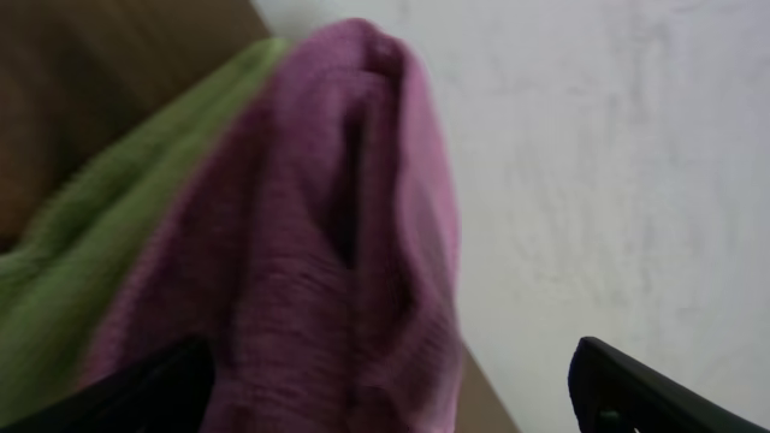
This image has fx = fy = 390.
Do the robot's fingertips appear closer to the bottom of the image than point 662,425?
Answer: No.
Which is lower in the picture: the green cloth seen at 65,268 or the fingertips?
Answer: The fingertips are lower in the picture.
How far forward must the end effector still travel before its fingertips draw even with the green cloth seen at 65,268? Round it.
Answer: 1 centimetre forward.
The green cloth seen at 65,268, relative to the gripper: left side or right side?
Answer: I'm going with left.
